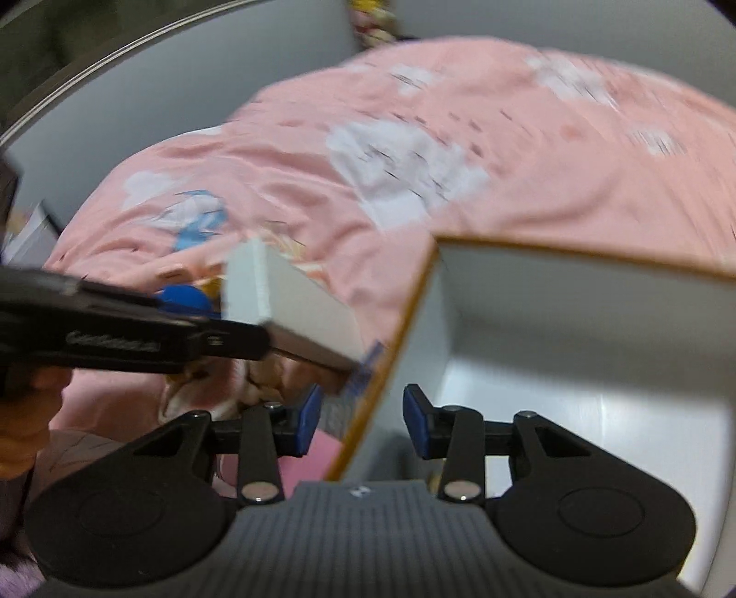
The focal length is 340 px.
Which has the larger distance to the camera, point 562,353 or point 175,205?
Point 175,205.

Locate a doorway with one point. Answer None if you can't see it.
None

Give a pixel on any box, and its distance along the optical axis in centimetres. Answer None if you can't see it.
395,349, 21.8cm

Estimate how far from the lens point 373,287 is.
Around 33.1cm.

